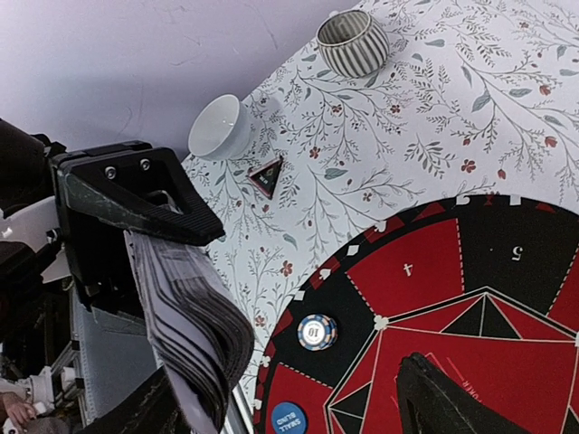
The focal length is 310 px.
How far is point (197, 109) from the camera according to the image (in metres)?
0.613

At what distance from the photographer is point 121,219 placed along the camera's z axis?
0.117 m

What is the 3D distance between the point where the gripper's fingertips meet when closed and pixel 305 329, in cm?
24.3

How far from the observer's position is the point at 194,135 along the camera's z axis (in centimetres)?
50.5

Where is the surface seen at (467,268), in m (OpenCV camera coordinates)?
(0.172, 0.051, 0.264)

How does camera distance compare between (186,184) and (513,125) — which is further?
(513,125)

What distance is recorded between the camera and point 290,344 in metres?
0.342

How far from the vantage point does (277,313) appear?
37.0 centimetres

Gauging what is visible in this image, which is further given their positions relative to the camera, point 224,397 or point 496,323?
point 496,323

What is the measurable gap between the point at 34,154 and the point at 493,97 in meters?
0.456

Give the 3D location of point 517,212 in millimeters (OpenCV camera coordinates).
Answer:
(225, -3, 249)

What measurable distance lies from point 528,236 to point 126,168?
0.330m

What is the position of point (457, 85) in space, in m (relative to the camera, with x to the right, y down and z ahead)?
(0.212, -0.166, 0.330)

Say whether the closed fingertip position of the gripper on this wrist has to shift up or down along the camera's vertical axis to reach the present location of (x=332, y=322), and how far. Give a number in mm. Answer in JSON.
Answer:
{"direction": "down", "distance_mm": 63}

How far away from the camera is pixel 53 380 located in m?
0.701

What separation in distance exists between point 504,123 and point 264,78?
48.9 cm

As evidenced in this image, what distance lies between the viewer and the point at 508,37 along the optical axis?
302 millimetres

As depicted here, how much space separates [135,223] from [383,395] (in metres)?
0.280

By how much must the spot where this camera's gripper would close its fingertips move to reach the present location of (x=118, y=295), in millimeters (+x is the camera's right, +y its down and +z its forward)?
(-105, -4, 68)

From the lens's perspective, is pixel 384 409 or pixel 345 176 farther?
pixel 345 176

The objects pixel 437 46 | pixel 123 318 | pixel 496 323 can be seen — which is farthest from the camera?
pixel 437 46

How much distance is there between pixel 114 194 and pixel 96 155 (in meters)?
0.043

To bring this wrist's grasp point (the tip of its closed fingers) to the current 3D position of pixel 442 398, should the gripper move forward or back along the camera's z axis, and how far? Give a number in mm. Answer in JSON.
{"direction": "back", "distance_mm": 30}

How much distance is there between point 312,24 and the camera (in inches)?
21.99

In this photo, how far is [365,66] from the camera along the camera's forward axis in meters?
0.383

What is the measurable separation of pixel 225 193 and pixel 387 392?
37.9 centimetres

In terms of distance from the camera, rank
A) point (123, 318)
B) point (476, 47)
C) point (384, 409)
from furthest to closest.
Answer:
point (476, 47) > point (384, 409) > point (123, 318)
